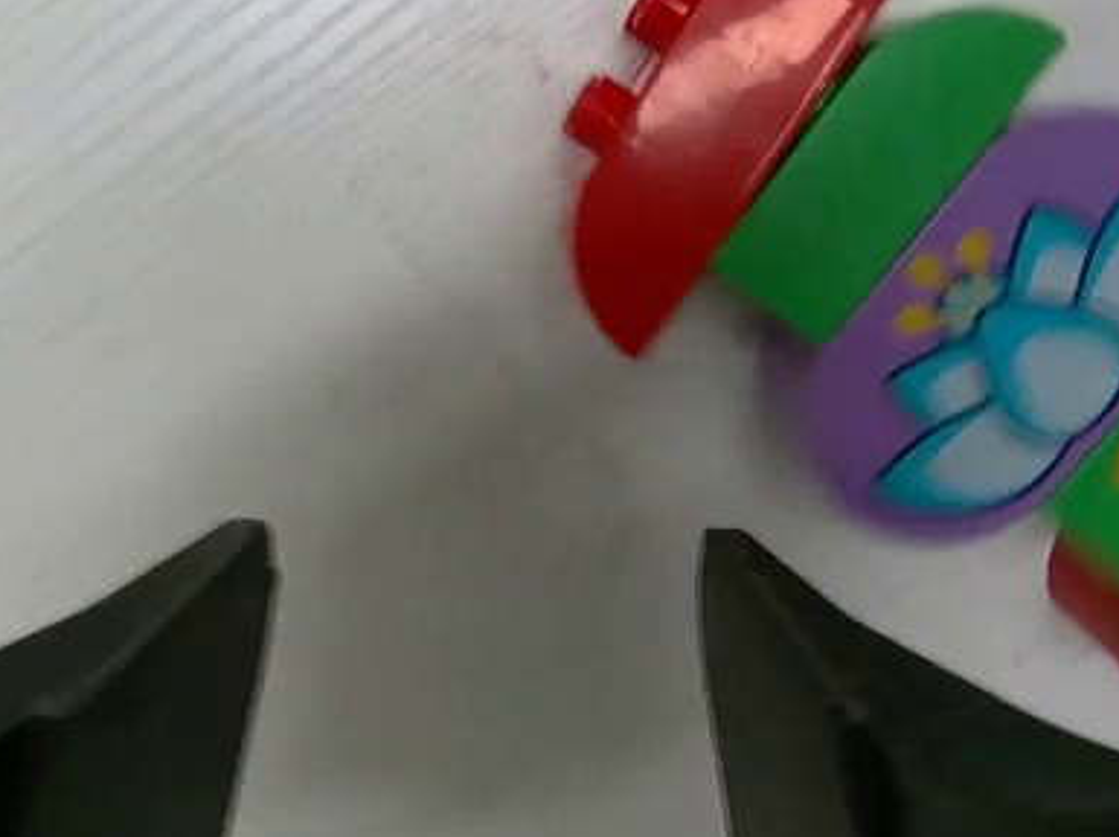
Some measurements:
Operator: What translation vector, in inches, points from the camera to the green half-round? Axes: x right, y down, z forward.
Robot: (1.8, -1.3, 5.5)
